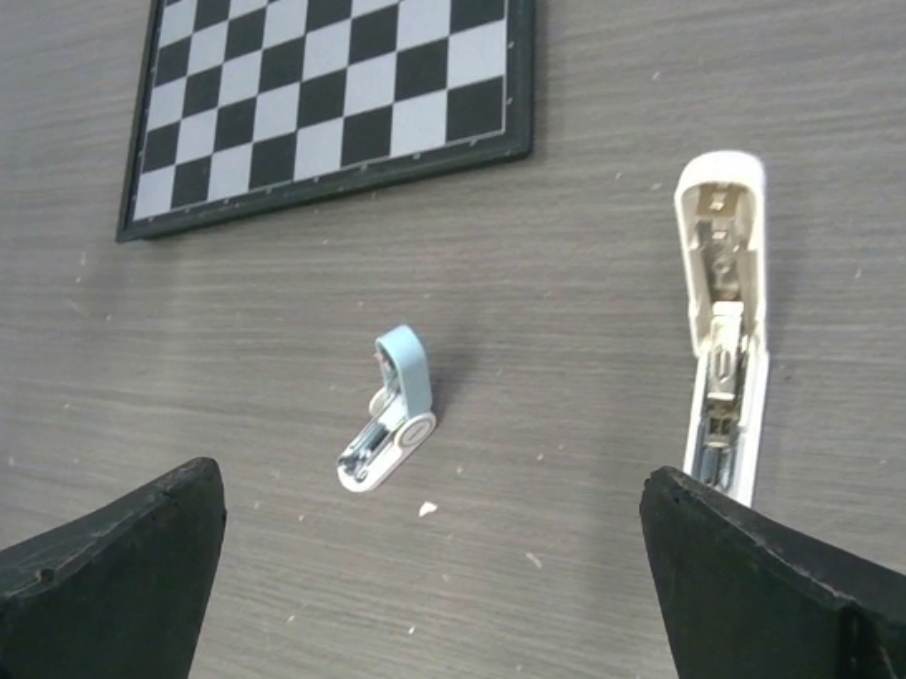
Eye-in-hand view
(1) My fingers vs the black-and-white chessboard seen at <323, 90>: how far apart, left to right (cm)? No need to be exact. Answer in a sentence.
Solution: The lateral shift required before the jaws line up with the black-and-white chessboard seen at <323, 90> is 7 cm left.
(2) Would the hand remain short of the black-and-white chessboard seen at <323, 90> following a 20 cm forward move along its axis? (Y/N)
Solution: Y.
